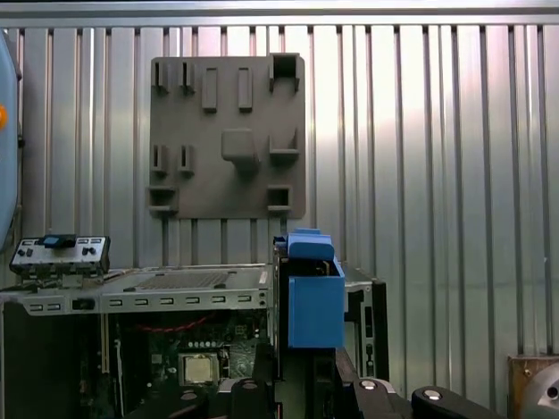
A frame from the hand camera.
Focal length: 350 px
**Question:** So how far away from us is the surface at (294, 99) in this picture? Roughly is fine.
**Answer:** 0.47m

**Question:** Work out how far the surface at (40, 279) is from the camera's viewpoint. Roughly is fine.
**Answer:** 0.35m

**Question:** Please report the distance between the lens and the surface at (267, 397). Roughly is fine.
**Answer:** 0.10m

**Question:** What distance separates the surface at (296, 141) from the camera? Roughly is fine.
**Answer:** 0.44m

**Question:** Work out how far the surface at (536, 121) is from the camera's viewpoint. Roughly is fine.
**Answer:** 0.48m

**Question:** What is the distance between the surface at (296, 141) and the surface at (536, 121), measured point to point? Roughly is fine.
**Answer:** 0.34m

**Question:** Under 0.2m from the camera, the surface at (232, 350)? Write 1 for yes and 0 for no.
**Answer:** 0

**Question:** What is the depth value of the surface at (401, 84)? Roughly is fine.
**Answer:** 0.48m

